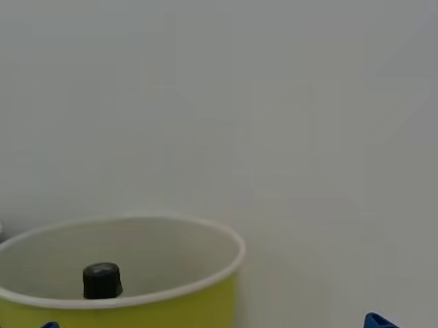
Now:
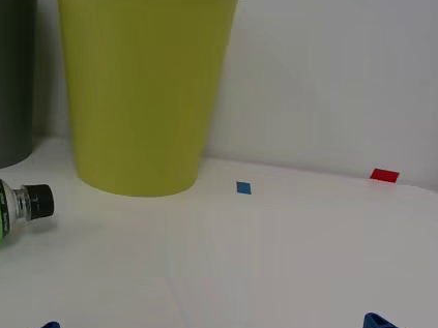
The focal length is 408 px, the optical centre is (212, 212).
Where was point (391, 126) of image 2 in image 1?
out of view
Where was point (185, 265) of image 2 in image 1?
out of view
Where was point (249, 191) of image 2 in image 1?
out of view
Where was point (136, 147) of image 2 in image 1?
out of view
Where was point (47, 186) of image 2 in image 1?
out of view
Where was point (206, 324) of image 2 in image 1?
out of view
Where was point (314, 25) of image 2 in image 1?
[354, 237]
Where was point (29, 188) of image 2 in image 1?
out of view
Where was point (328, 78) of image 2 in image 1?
[386, 296]
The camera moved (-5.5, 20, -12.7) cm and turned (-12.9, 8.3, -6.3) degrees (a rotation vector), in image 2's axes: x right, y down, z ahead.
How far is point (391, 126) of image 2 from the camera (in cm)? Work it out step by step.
Same point in image 1: out of view, so can't triangulate
Estimated depth ≈ 62.4 cm
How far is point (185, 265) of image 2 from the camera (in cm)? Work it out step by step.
Same point in image 1: out of view, so can't triangulate
Estimated depth ≈ 36.9 cm
